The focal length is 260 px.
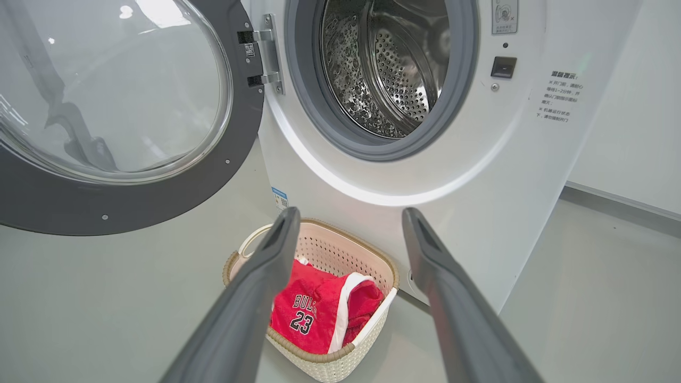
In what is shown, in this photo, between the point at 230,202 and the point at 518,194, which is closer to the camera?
the point at 518,194

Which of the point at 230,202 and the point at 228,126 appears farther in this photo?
the point at 230,202

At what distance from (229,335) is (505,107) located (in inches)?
13.20

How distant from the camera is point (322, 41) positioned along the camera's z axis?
1.446ft

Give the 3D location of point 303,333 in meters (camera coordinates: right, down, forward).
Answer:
(-0.060, 0.199, 0.430)

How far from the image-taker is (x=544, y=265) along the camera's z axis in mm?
579

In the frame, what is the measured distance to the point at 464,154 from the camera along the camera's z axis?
1.091ft

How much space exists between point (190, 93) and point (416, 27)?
54.0 centimetres

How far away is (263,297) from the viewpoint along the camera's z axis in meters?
0.075

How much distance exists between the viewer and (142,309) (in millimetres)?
553

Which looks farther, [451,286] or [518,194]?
[518,194]

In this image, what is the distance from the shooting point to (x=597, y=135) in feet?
2.123

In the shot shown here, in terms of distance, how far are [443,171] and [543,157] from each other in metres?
0.118

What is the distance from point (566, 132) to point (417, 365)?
0.399m

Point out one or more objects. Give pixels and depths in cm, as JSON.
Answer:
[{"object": "steel drum", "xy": [383, 69], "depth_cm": 68.9}]

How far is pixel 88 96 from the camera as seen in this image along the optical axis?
31.9 centimetres

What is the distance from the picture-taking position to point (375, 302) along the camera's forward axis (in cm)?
46.0

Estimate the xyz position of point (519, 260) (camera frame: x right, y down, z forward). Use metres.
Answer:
(0.238, 0.062, 0.335)
